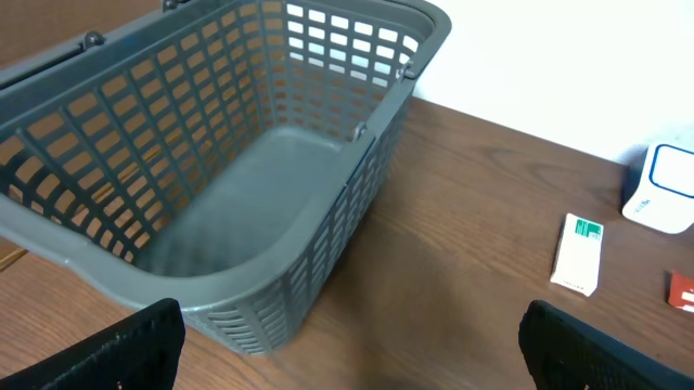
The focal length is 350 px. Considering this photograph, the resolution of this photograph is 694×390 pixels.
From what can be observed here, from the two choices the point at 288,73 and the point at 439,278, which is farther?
the point at 288,73

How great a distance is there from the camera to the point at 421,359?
422 millimetres

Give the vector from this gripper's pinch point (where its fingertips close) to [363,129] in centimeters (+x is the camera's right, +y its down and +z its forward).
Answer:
(1.1, -8.2, 16.4)

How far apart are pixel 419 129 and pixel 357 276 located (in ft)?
1.14

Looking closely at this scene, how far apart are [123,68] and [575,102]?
2.263 ft

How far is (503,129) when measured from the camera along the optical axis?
2.324ft

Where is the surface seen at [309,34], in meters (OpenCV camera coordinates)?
(-0.059, -0.233, 0.506)

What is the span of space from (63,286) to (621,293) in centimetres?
75.5

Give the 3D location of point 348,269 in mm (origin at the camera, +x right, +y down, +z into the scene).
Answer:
(-2, 104, 497)

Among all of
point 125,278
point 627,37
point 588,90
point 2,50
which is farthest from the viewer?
point 588,90

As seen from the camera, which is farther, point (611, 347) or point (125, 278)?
point (125, 278)

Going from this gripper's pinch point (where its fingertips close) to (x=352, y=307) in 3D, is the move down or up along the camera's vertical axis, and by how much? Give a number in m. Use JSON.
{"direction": "down", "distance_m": 0.113}

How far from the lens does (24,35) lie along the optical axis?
1.308ft

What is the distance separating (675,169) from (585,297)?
0.26m

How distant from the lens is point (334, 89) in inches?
21.28

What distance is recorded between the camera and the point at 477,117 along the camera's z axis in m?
0.73

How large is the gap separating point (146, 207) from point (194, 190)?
0.08 meters

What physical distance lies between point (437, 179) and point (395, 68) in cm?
21.9

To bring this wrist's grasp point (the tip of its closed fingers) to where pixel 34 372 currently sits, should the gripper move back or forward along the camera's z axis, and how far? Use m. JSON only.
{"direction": "back", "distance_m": 0.036}

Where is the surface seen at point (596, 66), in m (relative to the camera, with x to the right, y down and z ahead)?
(0.404, -0.211, 0.572)

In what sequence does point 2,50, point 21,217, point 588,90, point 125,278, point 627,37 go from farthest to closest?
point 588,90 > point 627,37 > point 2,50 > point 21,217 > point 125,278

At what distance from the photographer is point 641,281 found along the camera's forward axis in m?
0.50

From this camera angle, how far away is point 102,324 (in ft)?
1.40

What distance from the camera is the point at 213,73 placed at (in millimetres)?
466

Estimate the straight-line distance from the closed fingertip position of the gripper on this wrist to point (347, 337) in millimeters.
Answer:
369

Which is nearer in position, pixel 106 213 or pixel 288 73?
pixel 106 213

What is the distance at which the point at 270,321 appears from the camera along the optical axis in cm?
28.8
